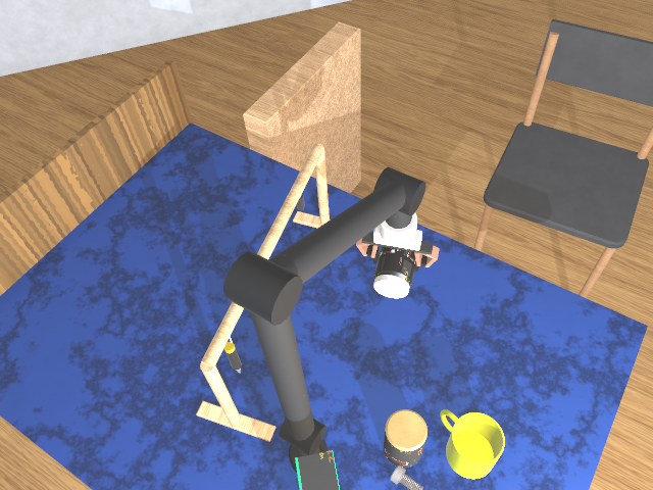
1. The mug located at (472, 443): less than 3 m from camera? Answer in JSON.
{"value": true}
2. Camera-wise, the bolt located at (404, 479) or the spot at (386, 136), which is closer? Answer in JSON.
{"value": "bolt located at (404, 479)"}
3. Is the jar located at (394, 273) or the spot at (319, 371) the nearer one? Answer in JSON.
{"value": "jar located at (394, 273)"}
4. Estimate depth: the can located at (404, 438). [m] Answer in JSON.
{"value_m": 1.004}
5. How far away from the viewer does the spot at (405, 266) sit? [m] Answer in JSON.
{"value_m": 1.024}
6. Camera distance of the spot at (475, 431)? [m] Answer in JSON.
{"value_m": 1.105}
